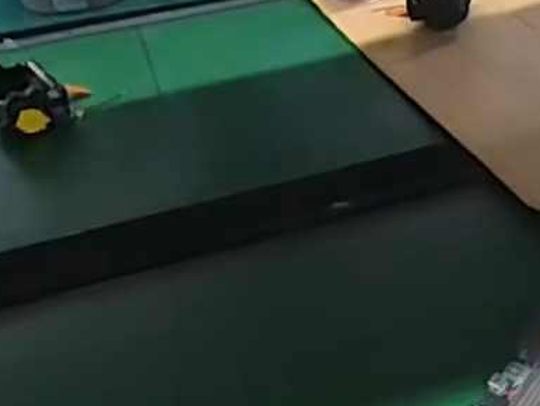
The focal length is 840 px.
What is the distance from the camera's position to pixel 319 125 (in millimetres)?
982

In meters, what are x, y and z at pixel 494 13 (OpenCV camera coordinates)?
(0.208, -0.176, 0.754)

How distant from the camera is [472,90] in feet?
2.158

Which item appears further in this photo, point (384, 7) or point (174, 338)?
point (384, 7)

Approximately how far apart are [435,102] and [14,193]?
39.4cm

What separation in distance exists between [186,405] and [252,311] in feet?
0.291

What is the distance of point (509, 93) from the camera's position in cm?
64.9

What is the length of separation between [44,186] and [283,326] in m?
0.221

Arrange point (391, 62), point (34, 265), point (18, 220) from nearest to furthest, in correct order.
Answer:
point (34, 265) < point (391, 62) < point (18, 220)

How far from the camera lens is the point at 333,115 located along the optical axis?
38.48 inches

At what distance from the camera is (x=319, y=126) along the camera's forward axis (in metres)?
0.982

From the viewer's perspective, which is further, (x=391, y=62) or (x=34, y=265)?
(x=391, y=62)

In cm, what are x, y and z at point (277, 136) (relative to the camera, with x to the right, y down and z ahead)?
(1.0, -7.8, 99.1)

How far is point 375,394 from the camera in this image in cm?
69.7

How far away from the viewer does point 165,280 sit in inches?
26.63

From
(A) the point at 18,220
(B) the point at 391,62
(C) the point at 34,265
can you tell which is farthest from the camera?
(A) the point at 18,220

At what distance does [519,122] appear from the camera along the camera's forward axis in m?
0.615

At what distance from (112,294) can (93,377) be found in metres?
0.063

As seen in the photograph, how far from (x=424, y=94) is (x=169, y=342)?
11.08 inches

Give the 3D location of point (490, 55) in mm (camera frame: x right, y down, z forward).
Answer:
(187, -126, 693)

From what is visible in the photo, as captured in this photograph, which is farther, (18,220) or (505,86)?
(18,220)

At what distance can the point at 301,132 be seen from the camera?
988 mm

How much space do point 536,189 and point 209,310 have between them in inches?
11.18
